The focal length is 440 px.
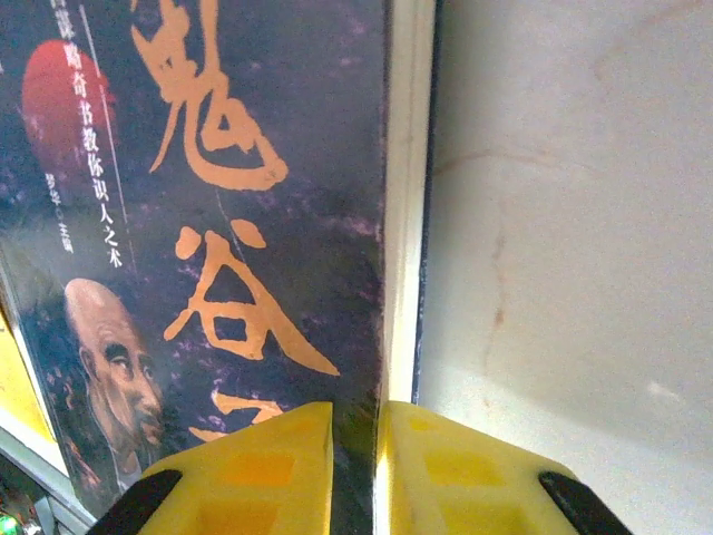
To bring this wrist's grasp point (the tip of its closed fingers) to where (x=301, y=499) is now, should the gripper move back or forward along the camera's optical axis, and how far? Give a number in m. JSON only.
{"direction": "back", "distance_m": 0.036}

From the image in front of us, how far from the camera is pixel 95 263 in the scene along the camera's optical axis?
0.360 ft

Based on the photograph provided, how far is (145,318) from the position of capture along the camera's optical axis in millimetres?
108

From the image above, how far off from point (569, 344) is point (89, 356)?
129mm

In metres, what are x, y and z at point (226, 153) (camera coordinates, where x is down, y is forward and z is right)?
(-0.021, 0.078, -0.023)

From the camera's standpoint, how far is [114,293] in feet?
0.364

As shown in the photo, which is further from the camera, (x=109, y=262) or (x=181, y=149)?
(x=109, y=262)

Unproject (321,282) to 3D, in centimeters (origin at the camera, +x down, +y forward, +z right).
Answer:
(0.3, 7.9, -0.6)

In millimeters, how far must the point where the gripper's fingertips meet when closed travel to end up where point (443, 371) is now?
23

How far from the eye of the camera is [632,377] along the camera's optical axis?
82 mm

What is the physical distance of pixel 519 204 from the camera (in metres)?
0.082

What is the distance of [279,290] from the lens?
0.277 ft

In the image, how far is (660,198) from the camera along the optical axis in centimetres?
7.0

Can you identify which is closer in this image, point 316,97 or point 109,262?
point 316,97

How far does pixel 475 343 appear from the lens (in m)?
0.096

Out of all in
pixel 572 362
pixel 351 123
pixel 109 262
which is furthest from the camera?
pixel 109 262

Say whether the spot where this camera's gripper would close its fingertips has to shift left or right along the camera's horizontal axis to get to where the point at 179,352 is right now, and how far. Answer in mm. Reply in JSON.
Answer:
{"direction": "left", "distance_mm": 44}

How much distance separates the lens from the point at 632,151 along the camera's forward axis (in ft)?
0.229

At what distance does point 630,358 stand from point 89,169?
4.65 inches

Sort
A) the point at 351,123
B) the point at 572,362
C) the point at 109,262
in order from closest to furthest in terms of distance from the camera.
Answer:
1. the point at 351,123
2. the point at 572,362
3. the point at 109,262

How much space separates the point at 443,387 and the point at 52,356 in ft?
0.411

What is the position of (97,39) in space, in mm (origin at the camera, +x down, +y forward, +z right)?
(-43, 82, -49)

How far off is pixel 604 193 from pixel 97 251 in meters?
0.112

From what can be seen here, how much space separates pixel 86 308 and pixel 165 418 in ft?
0.123

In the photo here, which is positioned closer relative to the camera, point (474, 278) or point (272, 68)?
point (272, 68)

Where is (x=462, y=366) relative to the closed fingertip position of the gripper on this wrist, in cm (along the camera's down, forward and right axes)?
(-1.1, 0.6, 2.3)

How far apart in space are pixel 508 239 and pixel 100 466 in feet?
0.508
